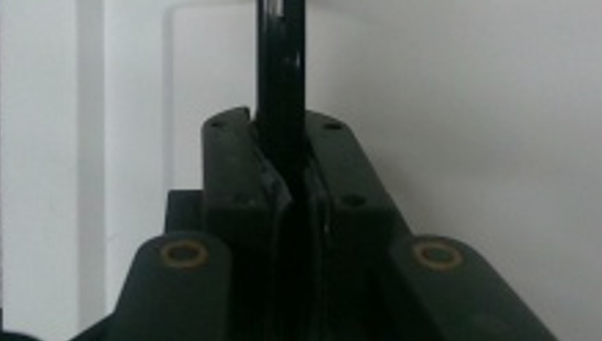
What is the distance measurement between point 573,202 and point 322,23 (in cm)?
6.1

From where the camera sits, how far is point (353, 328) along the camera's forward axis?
8.1 cm

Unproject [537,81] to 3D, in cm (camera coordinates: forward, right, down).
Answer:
(13.3, 4.9, -1.9)

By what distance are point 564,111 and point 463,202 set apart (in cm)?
3.1

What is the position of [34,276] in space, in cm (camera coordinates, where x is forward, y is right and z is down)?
(17.0, -7.9, 3.2)

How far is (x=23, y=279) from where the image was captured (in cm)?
17.1

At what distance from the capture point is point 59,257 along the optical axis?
0.165m

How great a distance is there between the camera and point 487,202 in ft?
0.396

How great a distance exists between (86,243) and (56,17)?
0.210 feet

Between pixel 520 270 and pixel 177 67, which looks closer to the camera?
pixel 520 270

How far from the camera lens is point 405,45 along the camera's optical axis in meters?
0.125

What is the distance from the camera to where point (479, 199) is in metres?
0.121

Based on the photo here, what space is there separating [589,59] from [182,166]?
3.77 inches

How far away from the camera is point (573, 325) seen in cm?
11.6

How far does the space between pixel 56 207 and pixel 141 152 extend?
0.031 metres

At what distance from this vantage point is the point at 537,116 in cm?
13.3

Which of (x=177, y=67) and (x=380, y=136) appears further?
(x=177, y=67)

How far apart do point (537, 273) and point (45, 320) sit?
0.434 feet

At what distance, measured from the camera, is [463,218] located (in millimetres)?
123

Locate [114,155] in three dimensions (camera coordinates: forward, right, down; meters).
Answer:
(0.162, -0.053, -0.004)

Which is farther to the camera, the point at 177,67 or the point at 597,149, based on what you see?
the point at 177,67
